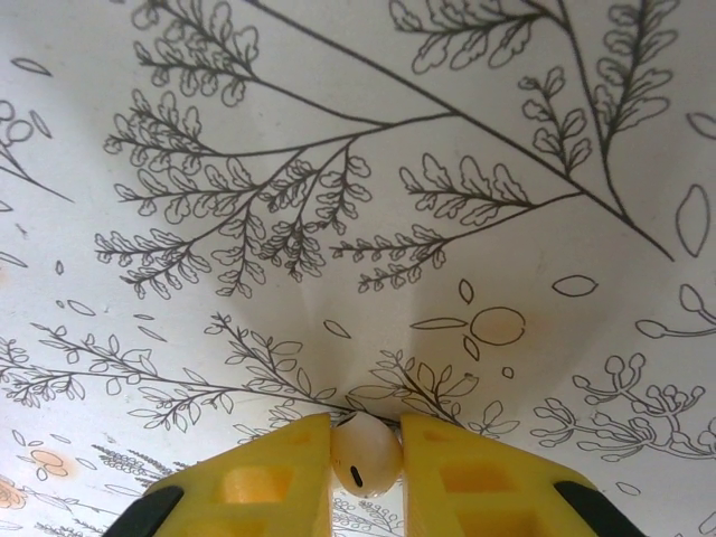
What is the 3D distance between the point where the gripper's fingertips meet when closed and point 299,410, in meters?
0.015

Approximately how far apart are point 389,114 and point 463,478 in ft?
0.192

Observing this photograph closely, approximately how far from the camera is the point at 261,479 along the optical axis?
0.236 ft

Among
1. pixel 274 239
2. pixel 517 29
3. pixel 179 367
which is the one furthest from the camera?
pixel 179 367

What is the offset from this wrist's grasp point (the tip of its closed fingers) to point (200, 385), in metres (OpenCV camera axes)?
(-0.036, -0.010, 0.001)

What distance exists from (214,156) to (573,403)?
77mm

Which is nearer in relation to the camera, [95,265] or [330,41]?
[330,41]

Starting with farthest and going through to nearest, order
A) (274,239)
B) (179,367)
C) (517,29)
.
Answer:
1. (179,367)
2. (274,239)
3. (517,29)

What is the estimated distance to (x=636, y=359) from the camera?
0.244 ft

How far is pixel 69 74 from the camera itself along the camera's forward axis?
0.057m

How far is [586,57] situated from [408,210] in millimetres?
28

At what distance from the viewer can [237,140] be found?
0.196 ft

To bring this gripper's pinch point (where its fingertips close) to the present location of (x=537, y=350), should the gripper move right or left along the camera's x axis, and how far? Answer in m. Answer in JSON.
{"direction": "right", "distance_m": 0.030}

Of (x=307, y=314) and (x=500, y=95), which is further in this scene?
(x=307, y=314)

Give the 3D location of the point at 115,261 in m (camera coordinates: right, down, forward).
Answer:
(-0.043, -0.001, 0.076)

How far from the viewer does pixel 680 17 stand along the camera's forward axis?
0.149ft

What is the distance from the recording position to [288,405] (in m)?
0.094

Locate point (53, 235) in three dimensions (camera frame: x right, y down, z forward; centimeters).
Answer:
(-5.3, -0.6, 7.4)

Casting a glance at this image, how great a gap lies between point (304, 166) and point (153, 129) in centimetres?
2.2

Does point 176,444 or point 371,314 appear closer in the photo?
point 371,314

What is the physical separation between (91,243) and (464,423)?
79mm

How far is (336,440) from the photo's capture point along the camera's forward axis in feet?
0.283

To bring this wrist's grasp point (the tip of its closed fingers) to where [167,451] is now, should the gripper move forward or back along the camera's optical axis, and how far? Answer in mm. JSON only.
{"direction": "forward", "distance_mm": 19}

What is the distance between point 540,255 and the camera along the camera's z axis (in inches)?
2.54

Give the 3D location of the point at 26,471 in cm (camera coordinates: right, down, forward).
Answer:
(-10.1, 6.1, 13.0)

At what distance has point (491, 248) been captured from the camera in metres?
0.065

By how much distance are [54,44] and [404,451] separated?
0.079 m
